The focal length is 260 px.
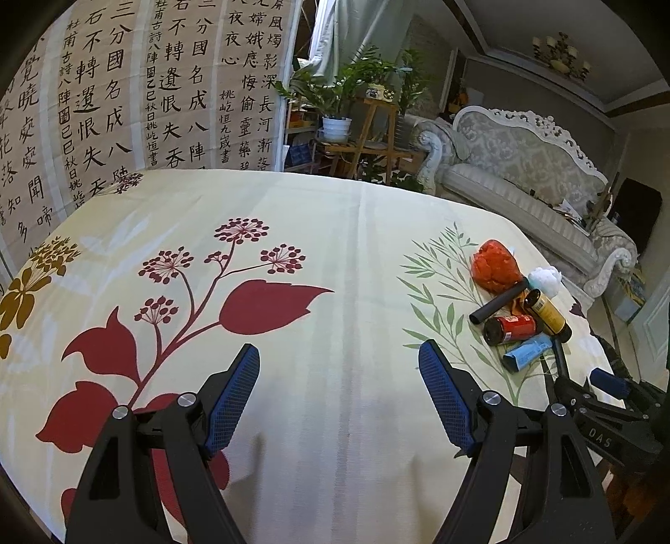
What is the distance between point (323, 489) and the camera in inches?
3.77

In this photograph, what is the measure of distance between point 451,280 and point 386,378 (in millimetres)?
135

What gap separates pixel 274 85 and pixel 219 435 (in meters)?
1.151

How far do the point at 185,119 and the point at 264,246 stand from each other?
0.799 meters

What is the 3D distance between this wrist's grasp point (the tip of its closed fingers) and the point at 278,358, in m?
0.044

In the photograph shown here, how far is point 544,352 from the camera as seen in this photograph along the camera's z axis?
18.1 cm

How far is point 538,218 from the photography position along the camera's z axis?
3.978 ft

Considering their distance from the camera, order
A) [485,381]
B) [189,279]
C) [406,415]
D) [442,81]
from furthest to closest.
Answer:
[442,81], [189,279], [485,381], [406,415]

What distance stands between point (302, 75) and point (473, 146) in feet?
5.092

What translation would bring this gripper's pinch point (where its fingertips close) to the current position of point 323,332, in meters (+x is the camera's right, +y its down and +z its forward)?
(-0.010, 0.000, 0.041)

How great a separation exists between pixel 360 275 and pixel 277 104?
1.035 metres

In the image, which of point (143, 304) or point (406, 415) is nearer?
point (406, 415)

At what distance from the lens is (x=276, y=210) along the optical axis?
28.9cm

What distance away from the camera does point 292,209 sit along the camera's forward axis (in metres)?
0.297

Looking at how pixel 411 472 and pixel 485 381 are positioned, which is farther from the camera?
pixel 485 381

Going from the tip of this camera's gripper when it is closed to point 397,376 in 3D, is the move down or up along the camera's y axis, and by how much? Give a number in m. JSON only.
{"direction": "down", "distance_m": 0.026}

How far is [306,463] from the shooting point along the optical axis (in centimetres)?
10.6

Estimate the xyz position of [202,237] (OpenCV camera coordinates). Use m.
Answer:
(-0.138, -0.044, 0.232)

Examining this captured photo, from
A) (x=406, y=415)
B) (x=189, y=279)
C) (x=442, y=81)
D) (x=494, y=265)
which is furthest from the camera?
(x=442, y=81)

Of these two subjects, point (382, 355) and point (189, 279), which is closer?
point (382, 355)

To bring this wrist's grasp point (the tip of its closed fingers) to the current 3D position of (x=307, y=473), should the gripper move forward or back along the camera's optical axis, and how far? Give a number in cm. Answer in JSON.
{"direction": "back", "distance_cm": 2.9}

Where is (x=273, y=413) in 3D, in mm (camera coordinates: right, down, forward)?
(-36, 72, 124)

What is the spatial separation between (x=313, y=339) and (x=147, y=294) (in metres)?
0.140

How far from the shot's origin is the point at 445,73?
3183 millimetres

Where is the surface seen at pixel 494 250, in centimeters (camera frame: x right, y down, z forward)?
(15.7, -3.1, 22.4)

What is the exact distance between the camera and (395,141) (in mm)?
1287

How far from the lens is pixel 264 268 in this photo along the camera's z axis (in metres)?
0.210
